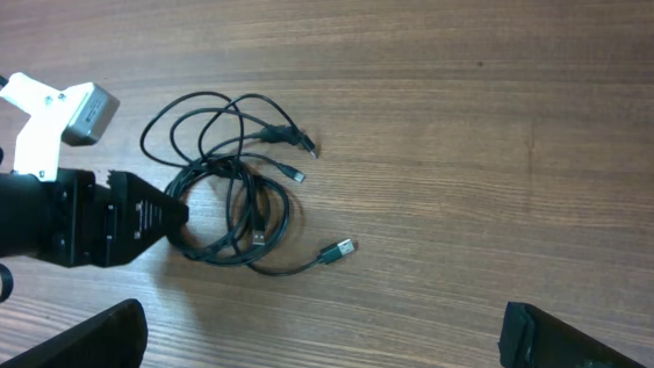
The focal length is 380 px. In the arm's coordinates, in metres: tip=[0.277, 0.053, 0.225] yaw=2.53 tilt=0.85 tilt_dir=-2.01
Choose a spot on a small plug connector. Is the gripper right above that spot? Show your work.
Small plug connector: at (337, 251)
Where the gripper would land: (384, 337)
Error right in the image ≈ -0.040 m
Error up in the image ≈ 0.072 m
Image right, in the arm's axes = (cos(yaw), sin(yaw)) = (cos(2.53), sin(2.53)) = (-0.819, 0.574)
Image up, in the arm's axes = (-sin(yaw), cos(yaw)) = (-0.574, -0.819)
Move = error right × image right + error up × image up = -0.040 × (-0.819, 0.574) + 0.072 × (-0.574, -0.819) = (-0.009, -0.082) m
New position = tip + move = (0.277, 0.053) + (-0.009, -0.082) = (0.268, -0.029) m
Length of the move = √((-0.009)² + (-0.082)²) = 0.082 m
Lined up (within 0.02 m)? 0.082 ≥ 0.02, so no
